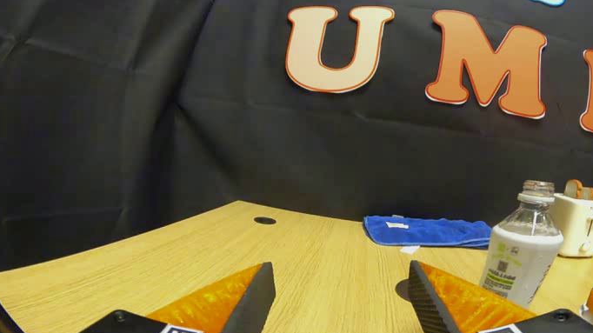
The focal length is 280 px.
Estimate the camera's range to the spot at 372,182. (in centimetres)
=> 75
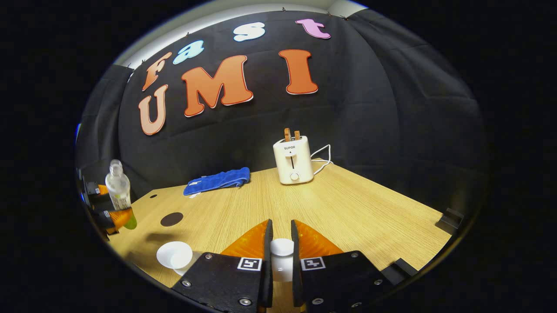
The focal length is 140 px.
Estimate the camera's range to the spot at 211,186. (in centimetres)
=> 57
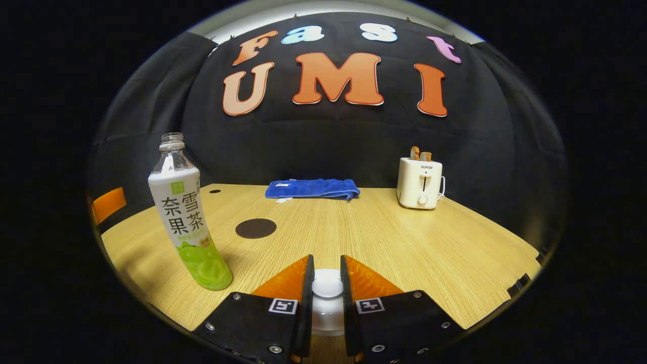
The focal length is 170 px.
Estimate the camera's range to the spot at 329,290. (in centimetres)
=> 9
